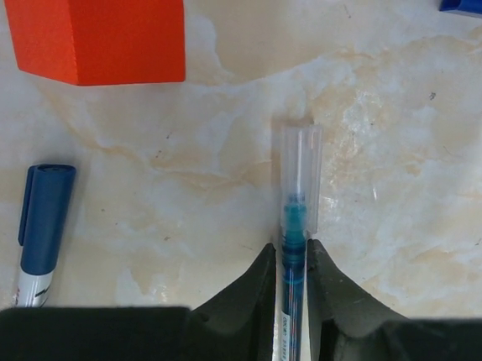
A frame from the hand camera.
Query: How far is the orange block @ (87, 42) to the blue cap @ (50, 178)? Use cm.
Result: 4.8 cm.
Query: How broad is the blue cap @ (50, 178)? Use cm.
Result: 1.4 cm.
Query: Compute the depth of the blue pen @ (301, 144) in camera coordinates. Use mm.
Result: 134 mm.
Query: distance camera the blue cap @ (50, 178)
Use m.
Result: 0.114 m.
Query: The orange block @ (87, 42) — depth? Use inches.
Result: 3.5 in.
